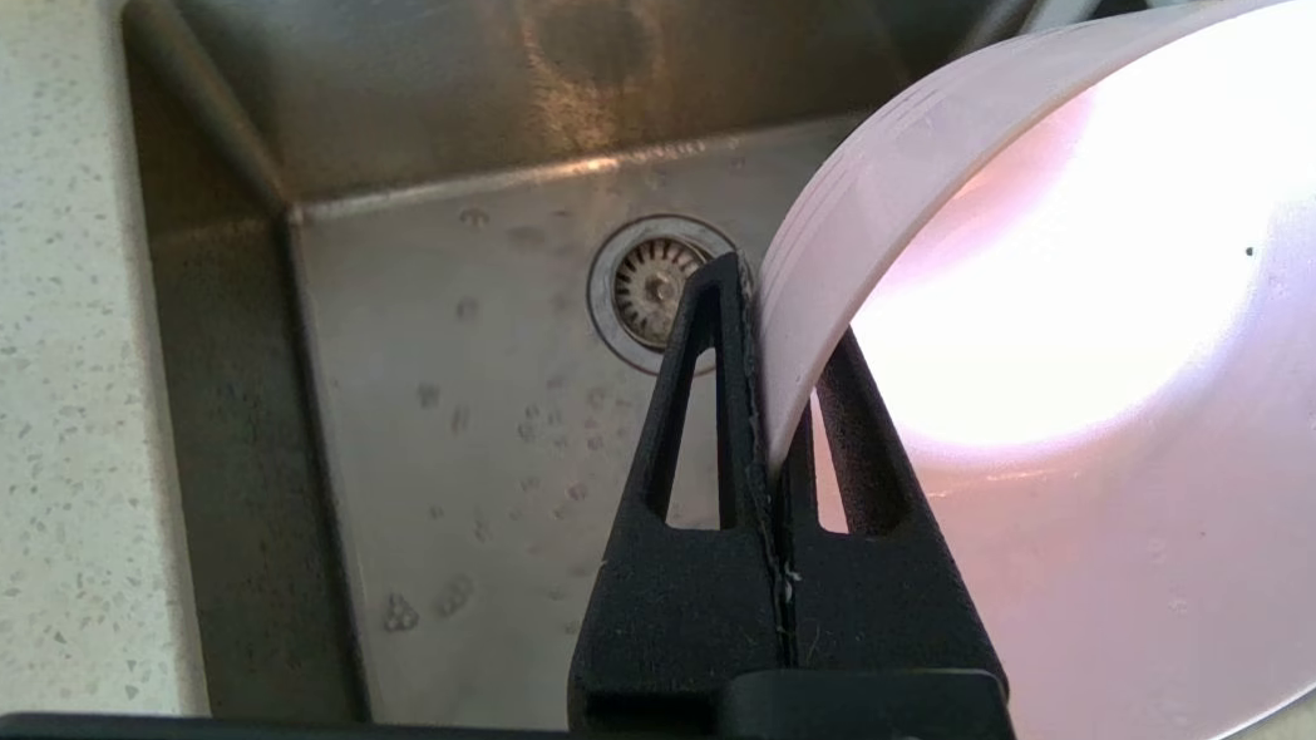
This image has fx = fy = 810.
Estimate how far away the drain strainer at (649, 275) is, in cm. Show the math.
Actual span ≈ 10.8 cm
Edges: (607, 344), (686, 217)
Apparent span = √((686 - 607)² + (344 - 217)²) = 150 px
Depth = focal length × actual span / apparent span = 810 × 10.8 / 150 = 58.3 cm
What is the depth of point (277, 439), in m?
0.42
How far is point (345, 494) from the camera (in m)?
0.49
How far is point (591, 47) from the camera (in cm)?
45.9
